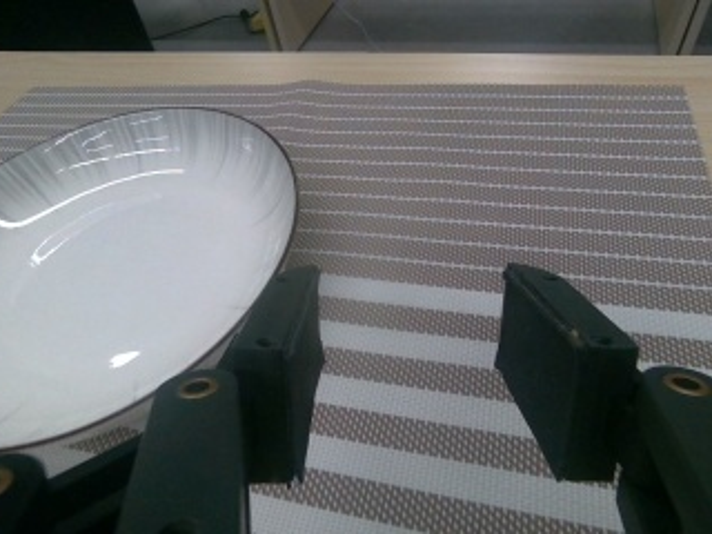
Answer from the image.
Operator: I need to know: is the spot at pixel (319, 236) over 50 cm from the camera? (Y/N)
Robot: N
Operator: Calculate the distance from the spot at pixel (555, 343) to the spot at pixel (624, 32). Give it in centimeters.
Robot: about 176.7 cm
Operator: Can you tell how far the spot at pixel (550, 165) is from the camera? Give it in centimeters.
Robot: about 23.7 cm
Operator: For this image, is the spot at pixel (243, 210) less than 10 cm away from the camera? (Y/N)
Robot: N
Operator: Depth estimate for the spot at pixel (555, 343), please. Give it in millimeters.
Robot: about 77 mm
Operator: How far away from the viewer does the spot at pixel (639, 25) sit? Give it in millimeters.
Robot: about 1479 mm
